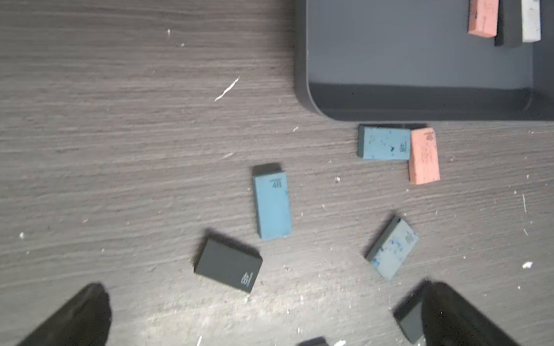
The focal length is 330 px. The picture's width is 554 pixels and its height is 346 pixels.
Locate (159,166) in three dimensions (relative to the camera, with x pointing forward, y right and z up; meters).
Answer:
(0.230, -0.084, 0.005)

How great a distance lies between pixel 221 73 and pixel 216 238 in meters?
0.115

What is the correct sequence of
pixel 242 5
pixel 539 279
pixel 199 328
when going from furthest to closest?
pixel 539 279 > pixel 199 328 > pixel 242 5

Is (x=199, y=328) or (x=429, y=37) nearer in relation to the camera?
(x=199, y=328)

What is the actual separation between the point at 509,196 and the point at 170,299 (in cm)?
32.2

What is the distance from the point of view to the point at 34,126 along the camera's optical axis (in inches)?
7.94

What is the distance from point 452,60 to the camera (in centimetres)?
29.8

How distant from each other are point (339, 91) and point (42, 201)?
0.741 ft

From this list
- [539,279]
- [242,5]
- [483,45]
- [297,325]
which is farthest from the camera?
[539,279]

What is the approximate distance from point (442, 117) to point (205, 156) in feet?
0.659

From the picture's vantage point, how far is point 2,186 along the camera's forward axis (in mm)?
201

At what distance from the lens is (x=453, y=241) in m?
0.321

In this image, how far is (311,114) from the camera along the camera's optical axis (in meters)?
0.262

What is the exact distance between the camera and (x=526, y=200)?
34.5 cm

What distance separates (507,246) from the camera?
13.46 inches

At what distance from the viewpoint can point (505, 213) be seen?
0.338 m

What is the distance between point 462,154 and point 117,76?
0.303m

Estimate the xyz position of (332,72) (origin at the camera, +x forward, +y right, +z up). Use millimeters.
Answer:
(261, 45, 77)

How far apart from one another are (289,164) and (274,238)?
5.5 cm

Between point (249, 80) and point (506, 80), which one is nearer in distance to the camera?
point (249, 80)

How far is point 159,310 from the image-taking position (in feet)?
0.797

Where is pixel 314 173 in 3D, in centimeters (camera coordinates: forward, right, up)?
(26.9, 2.9, 0.1)

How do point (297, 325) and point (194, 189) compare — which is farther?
point (297, 325)
